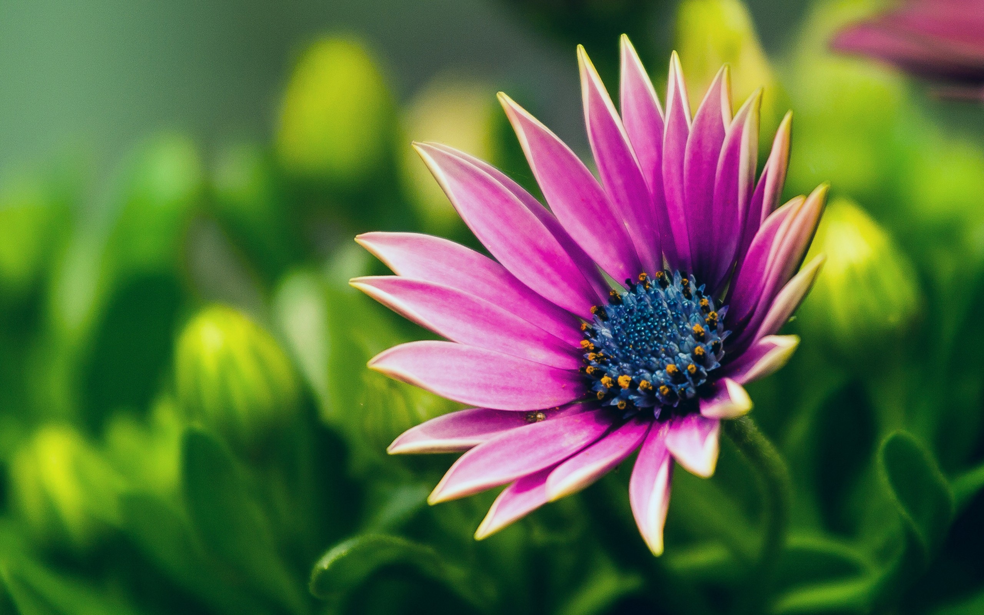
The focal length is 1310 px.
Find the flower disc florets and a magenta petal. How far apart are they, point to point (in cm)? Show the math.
Flower disc florets: pixel (654, 343), depth: about 14.3 cm
Magenta petal: pixel (647, 137), depth: about 13.0 cm
Difference across the image: about 2.1 cm
Depth difference = 14.3 - 13.0 = 1.3 cm
Total distance = sqrt(difference across the image^2 + depth difference^2) = sqrt(2.1^2 + 1.3^2) = 2.5 cm
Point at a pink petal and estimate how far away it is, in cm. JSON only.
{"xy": [619, 165], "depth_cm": 13.0}
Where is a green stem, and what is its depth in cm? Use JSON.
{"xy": [772, 497], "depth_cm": 13.2}
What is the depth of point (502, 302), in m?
0.133
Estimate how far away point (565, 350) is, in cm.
13.7
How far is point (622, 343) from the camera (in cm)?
14.2
